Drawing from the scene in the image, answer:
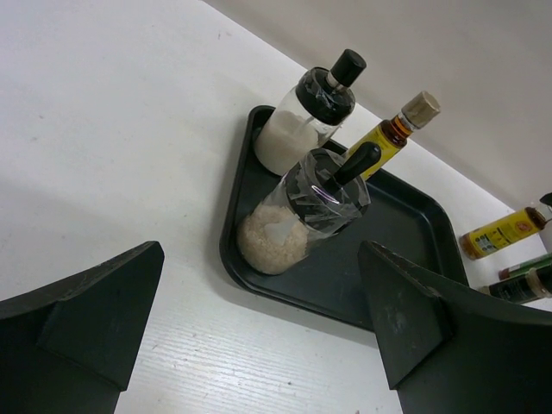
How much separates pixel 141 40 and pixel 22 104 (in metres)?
0.167

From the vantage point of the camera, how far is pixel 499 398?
62mm

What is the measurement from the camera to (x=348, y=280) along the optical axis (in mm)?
358

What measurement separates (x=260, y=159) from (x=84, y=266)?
209mm

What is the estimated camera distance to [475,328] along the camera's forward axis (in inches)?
2.52

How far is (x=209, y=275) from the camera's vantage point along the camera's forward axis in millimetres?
278

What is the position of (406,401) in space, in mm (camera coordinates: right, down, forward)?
(41, 57, 99)

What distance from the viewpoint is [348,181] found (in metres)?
0.243

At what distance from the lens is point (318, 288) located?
33.1 centimetres

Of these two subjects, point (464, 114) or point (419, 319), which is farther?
point (464, 114)

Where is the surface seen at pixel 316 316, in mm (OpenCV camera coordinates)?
(43, 98, 314)

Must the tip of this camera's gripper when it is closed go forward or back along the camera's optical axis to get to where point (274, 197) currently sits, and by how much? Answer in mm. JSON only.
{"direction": "forward", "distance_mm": 115}

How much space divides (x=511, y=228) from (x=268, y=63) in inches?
16.81

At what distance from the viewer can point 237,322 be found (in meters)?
0.271

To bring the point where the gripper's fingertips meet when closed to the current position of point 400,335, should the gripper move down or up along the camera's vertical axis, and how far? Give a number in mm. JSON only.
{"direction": "down", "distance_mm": 22}

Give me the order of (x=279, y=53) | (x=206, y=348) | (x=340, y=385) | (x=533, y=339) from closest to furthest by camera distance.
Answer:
(x=533, y=339)
(x=206, y=348)
(x=340, y=385)
(x=279, y=53)

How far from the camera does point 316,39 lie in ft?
1.783

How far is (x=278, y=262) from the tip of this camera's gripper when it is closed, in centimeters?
14.4

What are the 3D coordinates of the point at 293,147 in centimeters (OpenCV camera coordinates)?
(2.5, -6.6, 34.9)

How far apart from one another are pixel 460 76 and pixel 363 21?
0.191 metres

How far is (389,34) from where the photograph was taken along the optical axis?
1.708ft

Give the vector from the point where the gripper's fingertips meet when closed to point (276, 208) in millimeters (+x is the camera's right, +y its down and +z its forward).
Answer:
(10, -19, 111)

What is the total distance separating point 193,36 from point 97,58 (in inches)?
5.88

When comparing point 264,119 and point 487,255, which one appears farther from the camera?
point 487,255

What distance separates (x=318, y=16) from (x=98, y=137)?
396mm

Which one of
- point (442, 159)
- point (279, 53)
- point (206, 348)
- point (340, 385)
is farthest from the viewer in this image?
point (442, 159)
